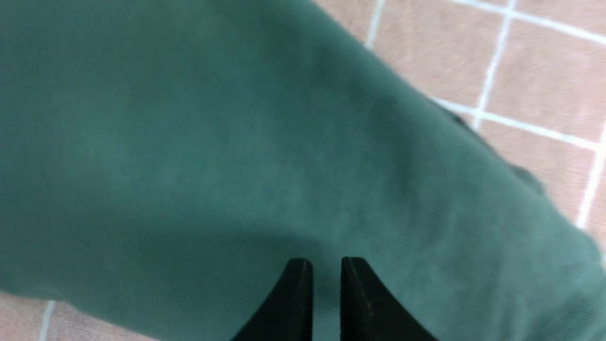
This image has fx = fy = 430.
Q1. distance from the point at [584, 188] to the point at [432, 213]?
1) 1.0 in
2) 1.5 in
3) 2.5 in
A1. 3

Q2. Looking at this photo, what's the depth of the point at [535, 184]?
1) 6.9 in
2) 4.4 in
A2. 1

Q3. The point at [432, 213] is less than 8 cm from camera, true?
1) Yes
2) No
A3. 2

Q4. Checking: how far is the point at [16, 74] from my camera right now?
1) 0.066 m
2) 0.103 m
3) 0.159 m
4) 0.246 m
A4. 3

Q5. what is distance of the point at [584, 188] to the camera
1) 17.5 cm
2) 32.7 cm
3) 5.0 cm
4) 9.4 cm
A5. 1

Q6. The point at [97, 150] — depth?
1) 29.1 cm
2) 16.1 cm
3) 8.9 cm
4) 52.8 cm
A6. 2

